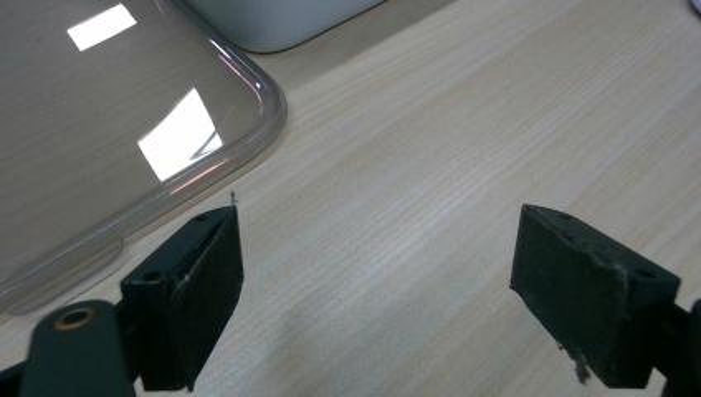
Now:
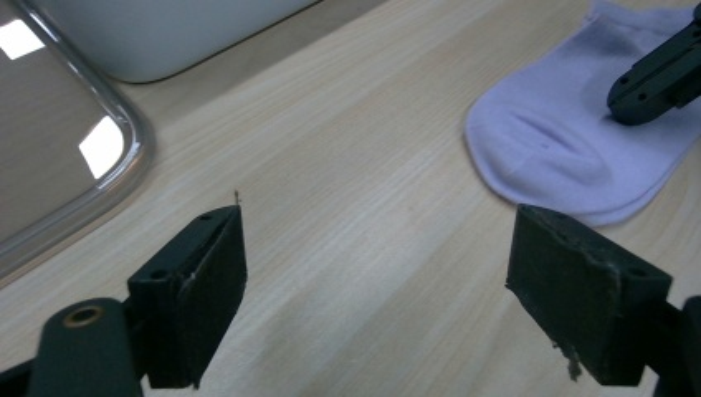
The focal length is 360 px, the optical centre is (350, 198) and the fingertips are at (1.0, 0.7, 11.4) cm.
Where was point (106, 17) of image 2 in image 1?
out of view
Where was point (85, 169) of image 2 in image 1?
[231, 122]
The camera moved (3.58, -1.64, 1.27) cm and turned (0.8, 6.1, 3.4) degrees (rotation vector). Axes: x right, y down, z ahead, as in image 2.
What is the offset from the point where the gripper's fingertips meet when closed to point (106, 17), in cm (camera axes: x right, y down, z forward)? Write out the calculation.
Same point in image 1: out of view, so can't triangulate
Depth ≈ 15.9 cm
Right of the camera ≈ -10.9 cm
Down from the camera ≈ -8.1 cm
Offset = (right, down, depth) - fingertips = (-10.9, -8.1, 15.9) - (1.0, 0.7, 11.4) = (-11.9, -8.8, 4.5) cm
Is that point where the fingertips would close? no
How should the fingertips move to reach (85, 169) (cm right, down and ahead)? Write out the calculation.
Same point in image 1: (231, 122)
Lens distortion: small
Corrected for the turn = (231, 122) rotated by (-0.8, -6.1, -3.4) degrees = (183, 133)
Shift in x = 183 - 85 = 98 px
Pixels from centre = 183 - 350 = -167 px
Depth = (focal length · move right - pixels from centre · move ahead) / shift = (360 · 3.58 - (-167) · 1.27) / 98 = (1288.8 - (-212.09)) / 98 = 1500.89 / 98 = 15.3 cm
Right of the camera ≈ -11.4 cm
Down from the camera ≈ -1.3 cm
Offset = (right, down, depth) - fingertips = (-11.4, -1.3, 15.3) - (1.0, 0.7, 11.4) = (-12.4, -2.0, 3.9) cm
Is that point where the fingertips would close? no
